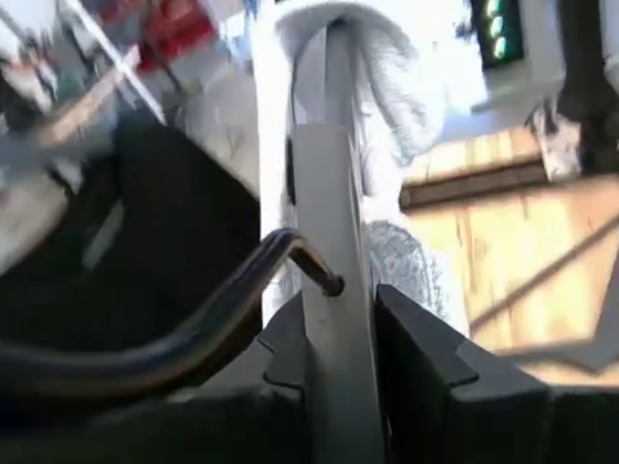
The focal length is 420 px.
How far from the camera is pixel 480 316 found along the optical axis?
2.120 feet

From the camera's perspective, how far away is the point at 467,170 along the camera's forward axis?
2.835 ft

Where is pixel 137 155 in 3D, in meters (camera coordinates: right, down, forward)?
(-0.191, -0.085, 0.462)

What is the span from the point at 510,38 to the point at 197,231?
2.655 m

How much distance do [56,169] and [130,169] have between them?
0.072 meters

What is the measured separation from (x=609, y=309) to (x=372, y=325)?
0.634m

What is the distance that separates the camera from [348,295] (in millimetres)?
82

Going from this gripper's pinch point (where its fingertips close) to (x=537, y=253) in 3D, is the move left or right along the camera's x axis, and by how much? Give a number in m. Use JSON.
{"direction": "right", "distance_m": 0.360}

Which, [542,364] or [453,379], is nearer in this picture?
[453,379]

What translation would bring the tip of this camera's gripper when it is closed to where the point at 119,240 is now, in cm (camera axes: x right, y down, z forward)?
(-20.5, -1.1, 31.6)

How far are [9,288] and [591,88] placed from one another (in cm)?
76.4

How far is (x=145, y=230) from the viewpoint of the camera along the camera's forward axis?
44.6cm

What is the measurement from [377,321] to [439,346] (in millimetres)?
21

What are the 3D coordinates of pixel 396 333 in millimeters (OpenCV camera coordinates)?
(17, 20, 81)

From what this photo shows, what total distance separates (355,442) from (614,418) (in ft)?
0.151

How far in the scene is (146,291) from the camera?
1.405 feet

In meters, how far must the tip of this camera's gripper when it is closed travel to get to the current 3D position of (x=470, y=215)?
0.746

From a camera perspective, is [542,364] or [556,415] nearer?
[556,415]

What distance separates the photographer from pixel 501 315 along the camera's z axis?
0.633 meters

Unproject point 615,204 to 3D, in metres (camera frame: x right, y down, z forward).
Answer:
(0.495, -0.045, 0.667)

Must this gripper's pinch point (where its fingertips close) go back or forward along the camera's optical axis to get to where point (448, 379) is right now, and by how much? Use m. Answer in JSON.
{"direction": "back", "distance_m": 0.048}

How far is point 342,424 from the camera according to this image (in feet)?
0.236

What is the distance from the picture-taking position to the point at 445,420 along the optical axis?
60 mm

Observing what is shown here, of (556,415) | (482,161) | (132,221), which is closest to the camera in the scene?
(556,415)

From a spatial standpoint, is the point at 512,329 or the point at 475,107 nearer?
the point at 512,329

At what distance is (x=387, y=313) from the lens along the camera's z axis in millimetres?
87

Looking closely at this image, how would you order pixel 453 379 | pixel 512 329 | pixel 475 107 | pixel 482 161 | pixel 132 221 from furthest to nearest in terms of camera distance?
1. pixel 475 107
2. pixel 482 161
3. pixel 512 329
4. pixel 132 221
5. pixel 453 379
